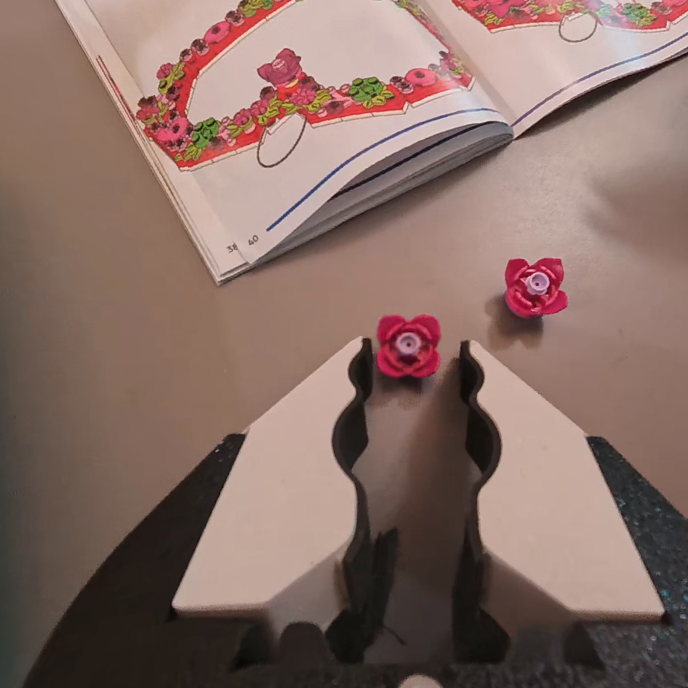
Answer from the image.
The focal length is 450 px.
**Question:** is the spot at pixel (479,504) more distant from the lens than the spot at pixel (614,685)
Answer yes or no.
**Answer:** Yes

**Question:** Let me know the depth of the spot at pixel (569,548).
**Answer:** About 6.3 cm

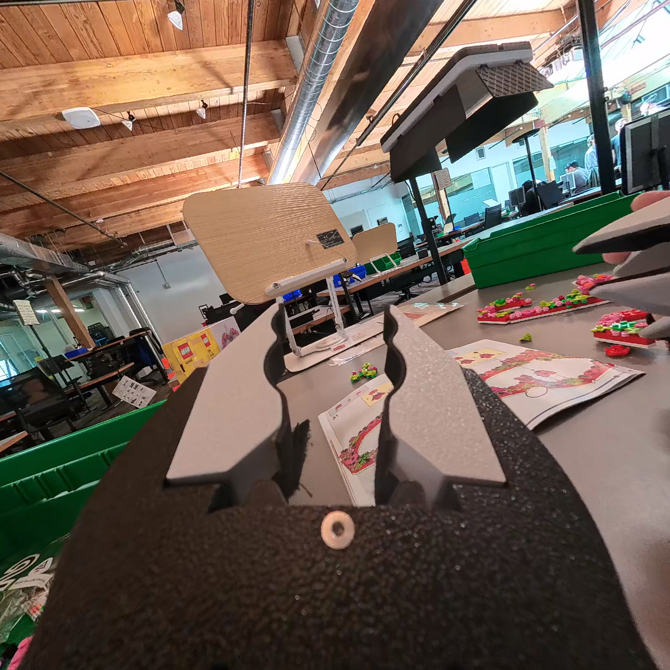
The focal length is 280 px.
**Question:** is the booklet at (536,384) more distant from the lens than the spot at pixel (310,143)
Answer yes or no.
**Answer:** No

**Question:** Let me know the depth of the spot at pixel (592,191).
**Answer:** About 329.1 cm

